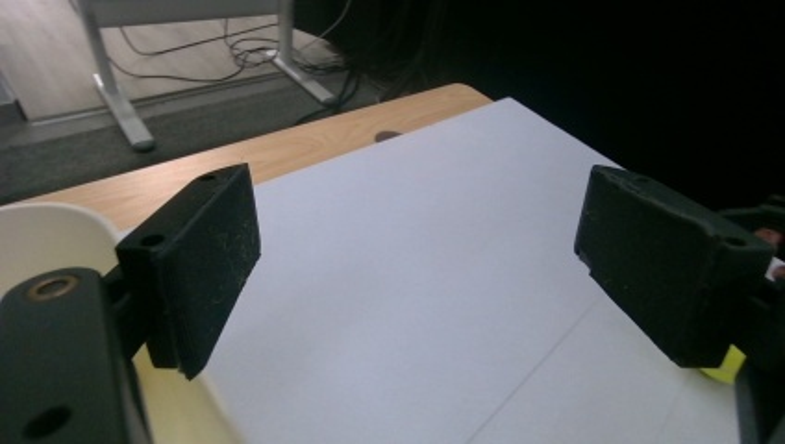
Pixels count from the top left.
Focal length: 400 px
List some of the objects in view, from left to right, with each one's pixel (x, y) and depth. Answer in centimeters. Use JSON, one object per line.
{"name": "gray metal desk leg", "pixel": [134, 128], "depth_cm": 139.2}
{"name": "black cable", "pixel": [241, 56], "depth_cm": 201.5}
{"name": "gray metal desk leg", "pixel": [282, 60], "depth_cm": 195.0}
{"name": "black cable", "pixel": [324, 69], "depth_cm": 206.2}
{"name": "black cable", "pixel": [350, 86], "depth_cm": 198.6}
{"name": "white paper sheet", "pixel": [428, 285], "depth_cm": 35.9}

